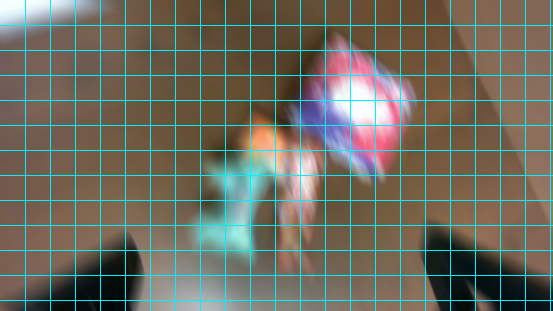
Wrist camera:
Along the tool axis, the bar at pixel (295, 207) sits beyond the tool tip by 223 millimeters.
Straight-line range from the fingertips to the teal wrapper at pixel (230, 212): 244 millimeters.
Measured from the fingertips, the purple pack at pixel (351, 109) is 281 millimeters away.
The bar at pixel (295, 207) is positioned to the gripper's right.
